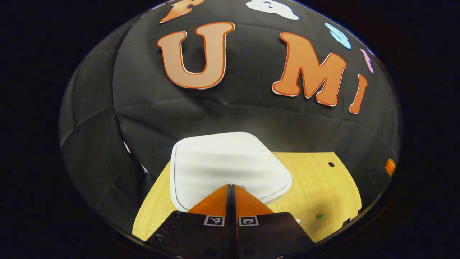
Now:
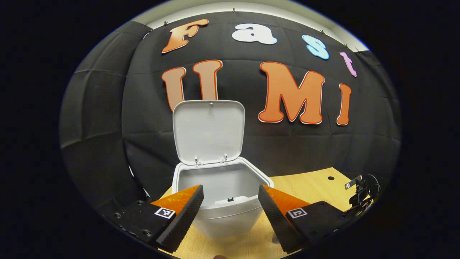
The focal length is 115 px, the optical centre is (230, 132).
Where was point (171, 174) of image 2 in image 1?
[169, 145]
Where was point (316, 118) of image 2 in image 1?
[331, 100]
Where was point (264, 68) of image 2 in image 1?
[285, 37]
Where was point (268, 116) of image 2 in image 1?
[284, 87]
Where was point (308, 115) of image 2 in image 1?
[325, 95]
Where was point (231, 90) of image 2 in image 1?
[243, 55]
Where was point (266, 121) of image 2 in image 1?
[280, 92]
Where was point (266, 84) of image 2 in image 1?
[286, 54]
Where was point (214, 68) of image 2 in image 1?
[223, 30]
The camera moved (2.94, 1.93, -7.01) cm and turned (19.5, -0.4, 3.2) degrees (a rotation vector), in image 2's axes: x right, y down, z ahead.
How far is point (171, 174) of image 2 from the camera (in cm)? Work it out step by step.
Match in image 1: (169, 145)
Lens distortion: too large to triangulate
Depth by eye ≈ 65.9 cm
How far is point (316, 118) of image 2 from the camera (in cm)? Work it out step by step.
Match in image 1: (331, 100)
Lens distortion: too large to triangulate
Depth by eye ≈ 49.3 cm
